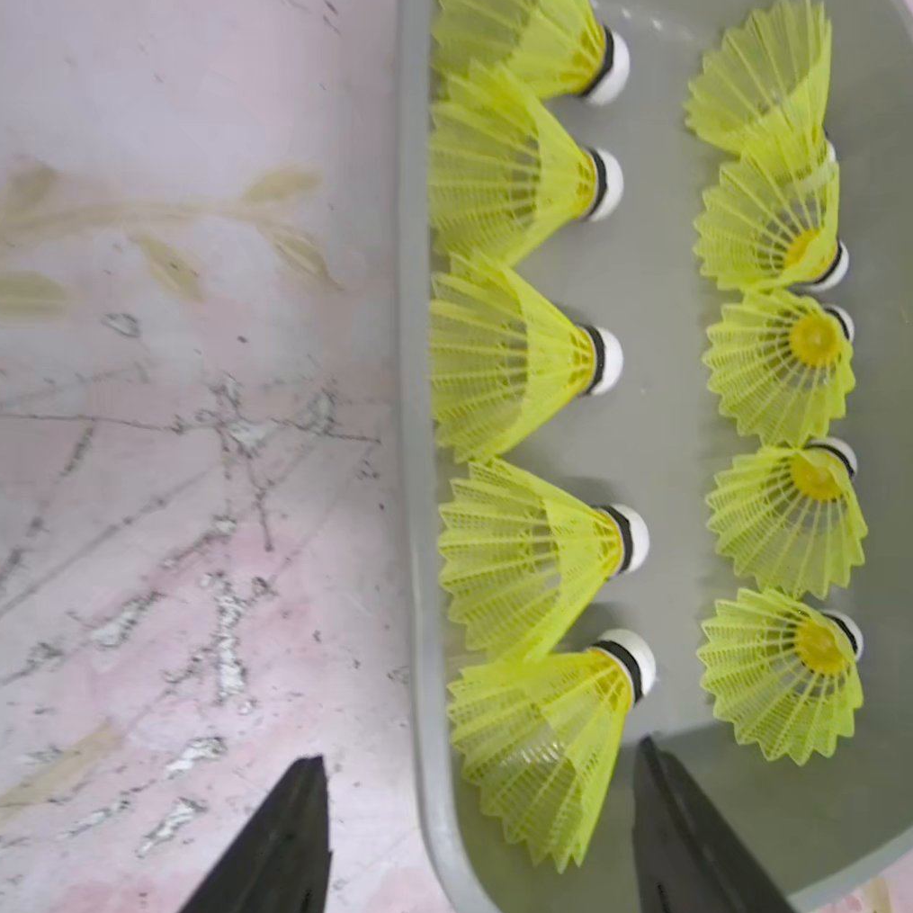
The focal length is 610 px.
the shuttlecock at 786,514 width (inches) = 2.3
